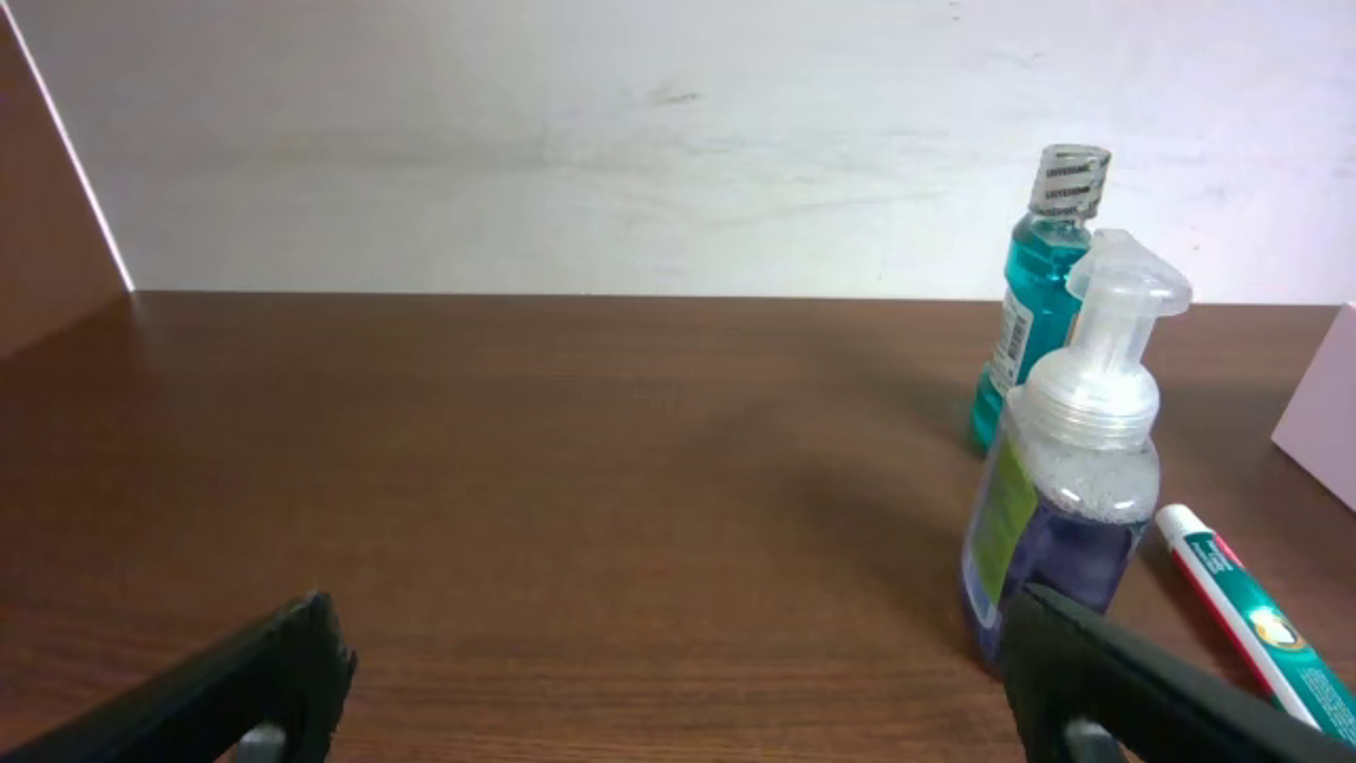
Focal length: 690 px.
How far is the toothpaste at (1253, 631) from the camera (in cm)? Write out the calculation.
True size ≈ 2.4 cm
Edge pixels: (1237, 645), (1281, 608)
Apparent size = √((1281 − 1237)² + (645 − 608)²) = 57 px
Distance = focal length × true size / apparent size = 690 × 2.4 / 57 = 29.1 cm
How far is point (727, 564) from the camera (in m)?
0.340
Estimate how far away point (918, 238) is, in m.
0.596
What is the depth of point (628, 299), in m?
0.628
